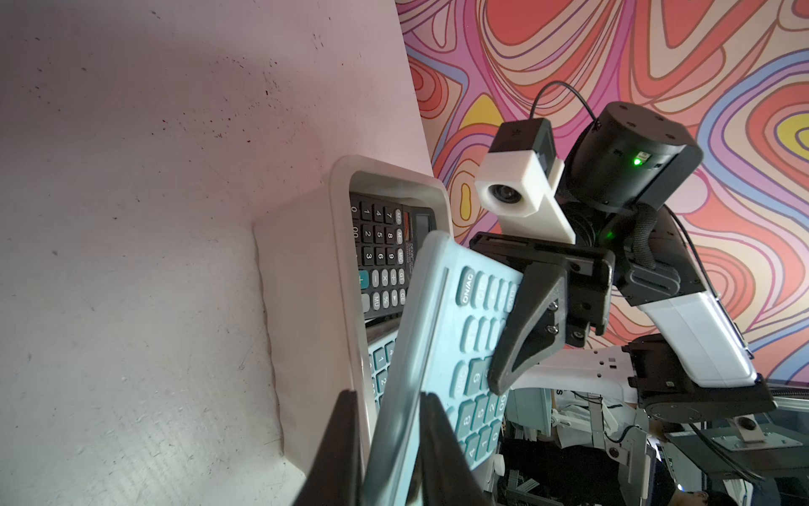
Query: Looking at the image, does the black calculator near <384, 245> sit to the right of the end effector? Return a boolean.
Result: False
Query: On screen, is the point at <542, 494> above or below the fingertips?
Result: Below
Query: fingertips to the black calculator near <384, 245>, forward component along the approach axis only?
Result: 8.4 inches
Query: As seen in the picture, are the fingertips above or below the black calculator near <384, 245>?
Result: Below
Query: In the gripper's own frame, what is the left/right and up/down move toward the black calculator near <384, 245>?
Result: Left by 0.9 inches, down by 1.8 inches
